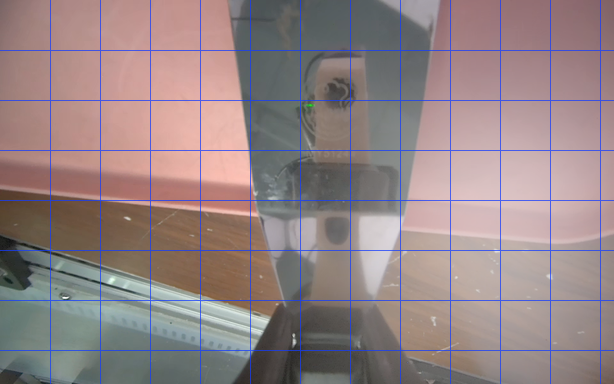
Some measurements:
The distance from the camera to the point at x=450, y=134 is 0.103 metres.
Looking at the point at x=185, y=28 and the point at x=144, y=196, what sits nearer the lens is the point at x=185, y=28.
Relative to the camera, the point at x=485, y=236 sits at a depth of 0.134 metres.
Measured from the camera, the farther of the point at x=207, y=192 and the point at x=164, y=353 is the point at x=164, y=353.
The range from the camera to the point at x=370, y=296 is 0.082 metres.
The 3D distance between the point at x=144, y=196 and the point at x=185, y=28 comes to 0.085 metres.
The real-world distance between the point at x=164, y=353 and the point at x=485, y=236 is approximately 0.359 metres.
